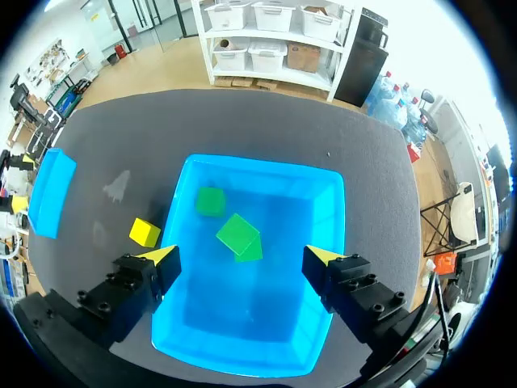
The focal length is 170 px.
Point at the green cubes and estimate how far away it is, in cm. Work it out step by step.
Location: (238, 236)
Edges: (231, 250), (256, 228)
Span in the image = sqrt((256 - 231)^2 + (250 - 228)^2) = 33 px
Actual span ≈ 3.0 cm
Depth = focal length * actual span / span in the image = 170 * 3.0 / 33 = 15.5 cm
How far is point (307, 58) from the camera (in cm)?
105.4
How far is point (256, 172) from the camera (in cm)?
16.8
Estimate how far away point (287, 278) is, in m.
0.185
